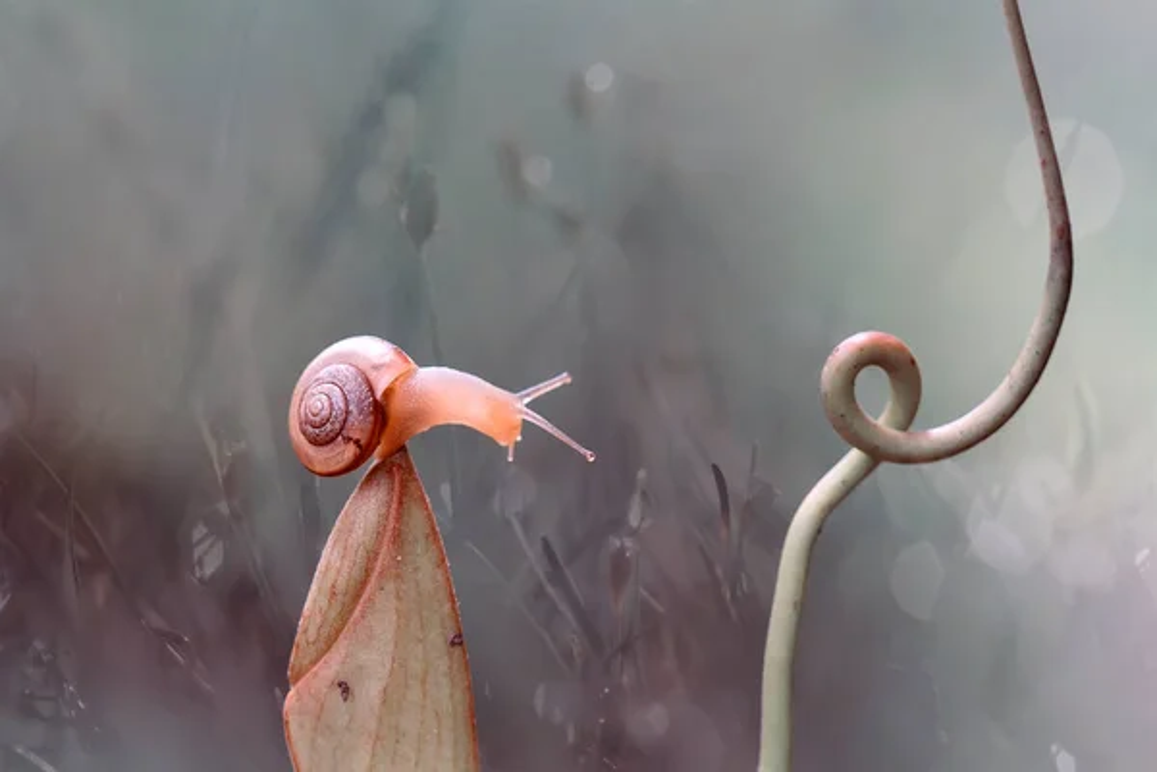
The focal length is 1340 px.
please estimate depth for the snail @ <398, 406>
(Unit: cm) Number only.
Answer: 11.0
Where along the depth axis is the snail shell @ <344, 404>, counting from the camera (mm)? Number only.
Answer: 108
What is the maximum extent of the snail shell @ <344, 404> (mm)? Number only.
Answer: 12
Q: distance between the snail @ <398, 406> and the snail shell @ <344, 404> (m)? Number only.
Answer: 0.005
